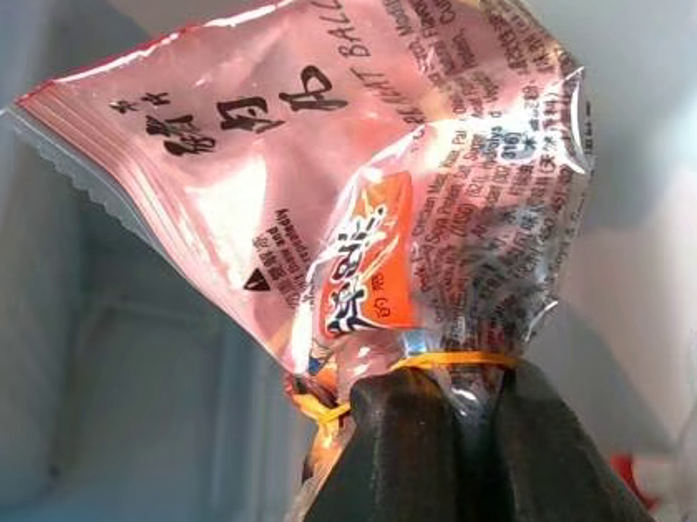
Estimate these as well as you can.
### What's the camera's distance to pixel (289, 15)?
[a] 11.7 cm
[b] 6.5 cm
a

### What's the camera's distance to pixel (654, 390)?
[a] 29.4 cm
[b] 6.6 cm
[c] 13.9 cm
a

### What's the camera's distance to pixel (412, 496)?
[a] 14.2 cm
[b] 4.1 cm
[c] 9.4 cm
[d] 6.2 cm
d

